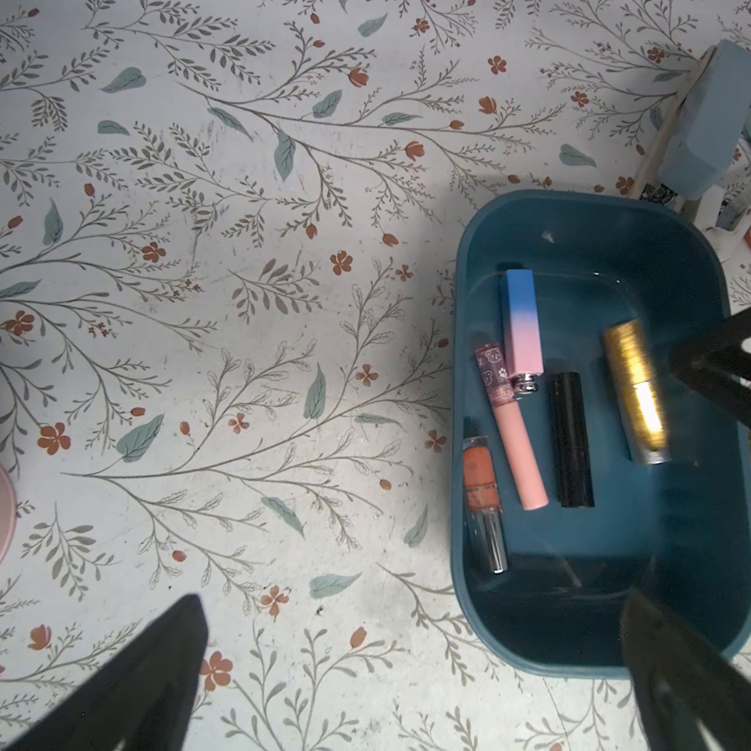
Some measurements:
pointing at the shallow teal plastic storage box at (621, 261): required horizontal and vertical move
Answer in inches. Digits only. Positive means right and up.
(5.9, 0.8)

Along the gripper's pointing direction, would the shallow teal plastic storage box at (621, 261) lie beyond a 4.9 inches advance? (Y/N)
Y.

